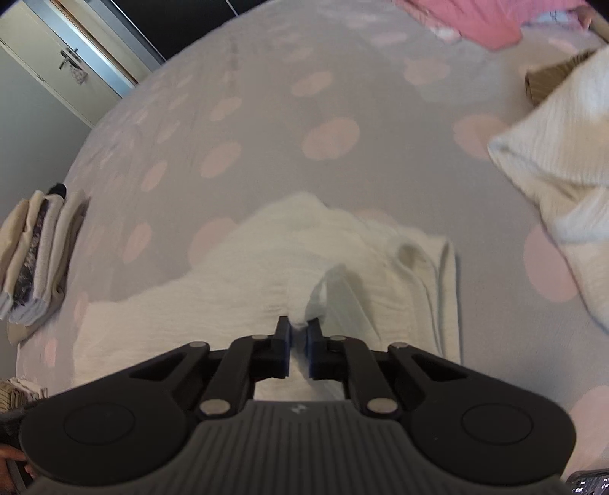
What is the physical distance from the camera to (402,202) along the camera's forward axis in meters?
0.24

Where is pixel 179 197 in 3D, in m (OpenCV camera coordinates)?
(-0.174, -0.085, 0.386)

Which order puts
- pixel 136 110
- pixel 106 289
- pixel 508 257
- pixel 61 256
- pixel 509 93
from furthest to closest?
pixel 136 110 > pixel 61 256 > pixel 106 289 > pixel 509 93 > pixel 508 257

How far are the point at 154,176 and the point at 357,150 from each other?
368 millimetres

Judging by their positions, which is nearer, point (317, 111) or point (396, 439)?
point (396, 439)

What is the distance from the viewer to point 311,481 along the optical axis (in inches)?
1.45

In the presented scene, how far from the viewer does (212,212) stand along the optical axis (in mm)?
338

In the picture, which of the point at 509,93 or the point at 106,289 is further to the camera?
the point at 106,289

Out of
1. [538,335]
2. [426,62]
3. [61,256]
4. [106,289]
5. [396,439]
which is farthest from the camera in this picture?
[61,256]

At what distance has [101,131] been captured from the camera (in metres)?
0.97

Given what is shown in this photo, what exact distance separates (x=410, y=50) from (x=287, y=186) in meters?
0.31

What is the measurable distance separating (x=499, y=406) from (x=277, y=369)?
71 mm

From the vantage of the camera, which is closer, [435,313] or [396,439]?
[396,439]

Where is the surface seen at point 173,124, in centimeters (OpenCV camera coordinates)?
(-27.1, -28.5, 53.1)

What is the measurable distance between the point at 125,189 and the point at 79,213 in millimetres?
219

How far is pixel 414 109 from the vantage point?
0.28 m

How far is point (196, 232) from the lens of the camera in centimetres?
33.4

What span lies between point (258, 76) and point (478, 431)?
1.910 feet

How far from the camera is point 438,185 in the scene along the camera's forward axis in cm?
23.2

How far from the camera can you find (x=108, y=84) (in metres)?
1.47

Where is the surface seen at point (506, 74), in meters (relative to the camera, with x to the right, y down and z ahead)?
(0.278, -0.243, 0.248)

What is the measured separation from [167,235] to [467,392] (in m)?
0.38

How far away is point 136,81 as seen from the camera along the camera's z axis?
5.780 ft
